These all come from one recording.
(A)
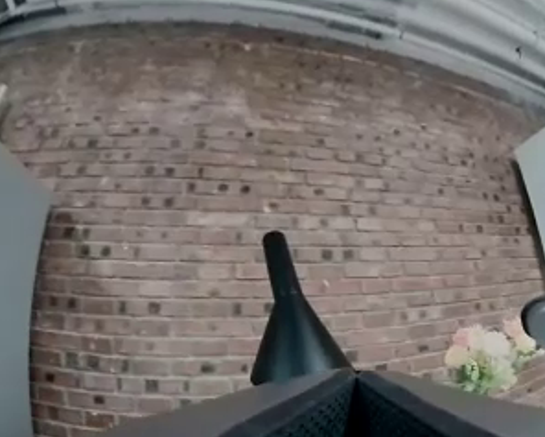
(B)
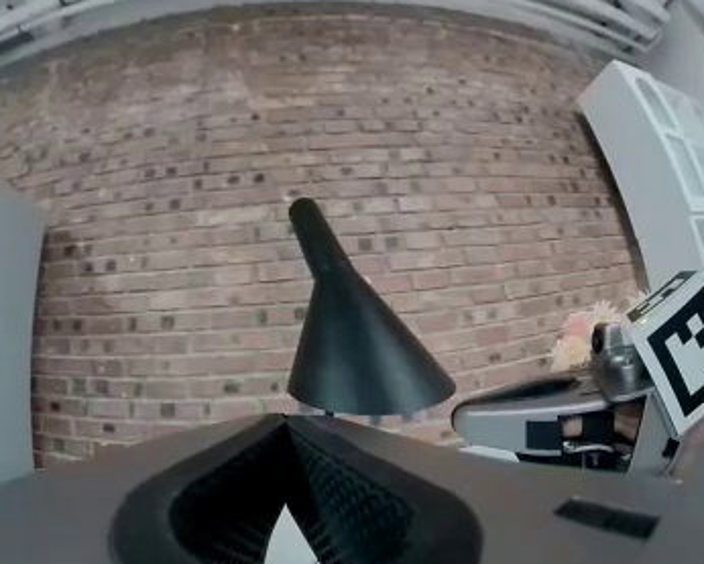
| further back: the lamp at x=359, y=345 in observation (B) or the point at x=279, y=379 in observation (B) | the point at x=279, y=379 in observation (B) |
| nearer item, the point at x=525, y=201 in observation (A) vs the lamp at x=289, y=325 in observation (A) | the lamp at x=289, y=325 in observation (A) |
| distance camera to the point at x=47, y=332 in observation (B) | 619 millimeters |
